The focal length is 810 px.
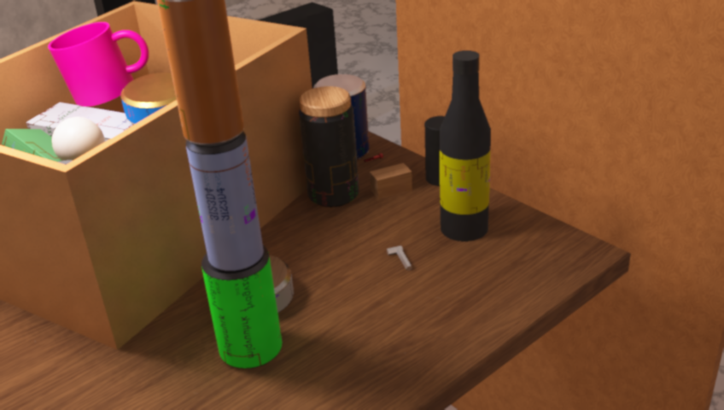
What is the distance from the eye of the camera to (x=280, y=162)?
1058mm

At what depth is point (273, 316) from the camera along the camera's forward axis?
2.691ft

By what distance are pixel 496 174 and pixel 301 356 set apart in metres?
0.782

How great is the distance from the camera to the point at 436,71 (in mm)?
1541

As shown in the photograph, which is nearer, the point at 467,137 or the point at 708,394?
the point at 467,137

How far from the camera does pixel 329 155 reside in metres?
1.036

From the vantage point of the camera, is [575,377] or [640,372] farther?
[575,377]

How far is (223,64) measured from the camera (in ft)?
2.189

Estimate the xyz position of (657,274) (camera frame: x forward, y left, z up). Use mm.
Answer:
(1329, -483, -114)

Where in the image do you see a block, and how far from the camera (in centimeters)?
[391, 180], 109.0 centimeters

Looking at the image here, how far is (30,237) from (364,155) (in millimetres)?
503

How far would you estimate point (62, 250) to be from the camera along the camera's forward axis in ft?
2.711

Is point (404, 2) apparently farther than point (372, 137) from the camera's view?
Yes

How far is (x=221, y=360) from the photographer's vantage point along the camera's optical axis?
0.848 metres

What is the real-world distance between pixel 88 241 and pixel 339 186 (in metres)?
0.362

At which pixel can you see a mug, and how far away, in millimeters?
(96, 62), 1015 millimeters

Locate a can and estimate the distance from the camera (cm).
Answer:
[244, 313], 79.1 cm

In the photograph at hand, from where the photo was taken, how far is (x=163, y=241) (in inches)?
35.21

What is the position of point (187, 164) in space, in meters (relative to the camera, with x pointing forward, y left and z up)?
(0.899, 0.193, 0.045)

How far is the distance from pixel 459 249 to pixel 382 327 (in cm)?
16.7
